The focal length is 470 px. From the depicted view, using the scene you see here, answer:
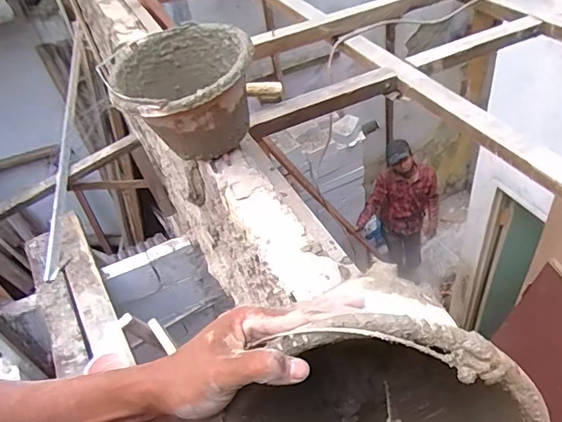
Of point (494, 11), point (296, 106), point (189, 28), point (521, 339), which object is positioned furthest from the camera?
point (521, 339)

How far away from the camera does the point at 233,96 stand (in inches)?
33.30

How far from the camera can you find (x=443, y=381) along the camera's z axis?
495mm

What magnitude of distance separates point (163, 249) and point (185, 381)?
1.971 metres

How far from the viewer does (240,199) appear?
2.786ft

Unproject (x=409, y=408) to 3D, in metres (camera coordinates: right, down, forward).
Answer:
(0.142, 0.218, 0.496)

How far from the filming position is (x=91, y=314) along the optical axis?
6.311 feet

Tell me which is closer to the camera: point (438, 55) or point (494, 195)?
point (438, 55)

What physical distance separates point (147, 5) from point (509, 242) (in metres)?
2.084

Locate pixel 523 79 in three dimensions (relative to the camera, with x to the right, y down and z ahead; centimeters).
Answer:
(98.6, -53.3, 188.4)

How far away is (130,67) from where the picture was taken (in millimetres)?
929

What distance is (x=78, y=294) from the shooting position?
199.7 centimetres

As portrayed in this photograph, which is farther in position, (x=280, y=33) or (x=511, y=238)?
(x=511, y=238)

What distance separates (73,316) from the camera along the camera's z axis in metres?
1.963

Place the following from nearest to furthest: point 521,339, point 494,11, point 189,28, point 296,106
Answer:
point 189,28 < point 296,106 < point 494,11 < point 521,339

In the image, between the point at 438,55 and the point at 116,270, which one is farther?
the point at 116,270

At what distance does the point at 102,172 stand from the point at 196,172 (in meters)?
1.213

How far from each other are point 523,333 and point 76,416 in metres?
2.179

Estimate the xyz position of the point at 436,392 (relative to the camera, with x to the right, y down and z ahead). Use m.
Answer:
(0.170, 0.200, 0.493)

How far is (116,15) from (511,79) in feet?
4.957

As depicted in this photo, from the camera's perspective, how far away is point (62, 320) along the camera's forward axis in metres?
1.966

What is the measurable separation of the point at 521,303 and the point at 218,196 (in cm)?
183.7

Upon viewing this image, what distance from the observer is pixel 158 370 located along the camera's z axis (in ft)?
1.155
